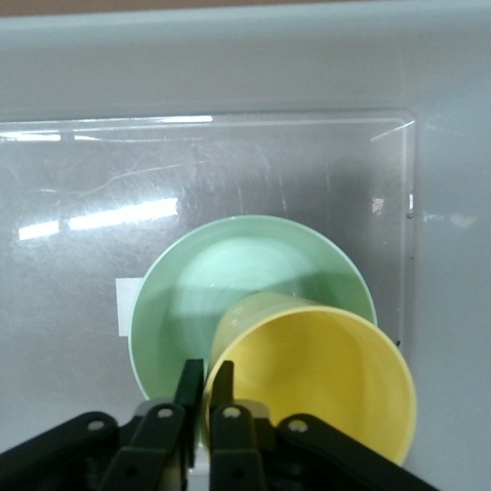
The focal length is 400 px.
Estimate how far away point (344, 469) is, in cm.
9.2
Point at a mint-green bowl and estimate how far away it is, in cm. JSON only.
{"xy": [231, 259], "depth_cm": 22.4}
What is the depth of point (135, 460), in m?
0.090
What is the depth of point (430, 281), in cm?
22.1
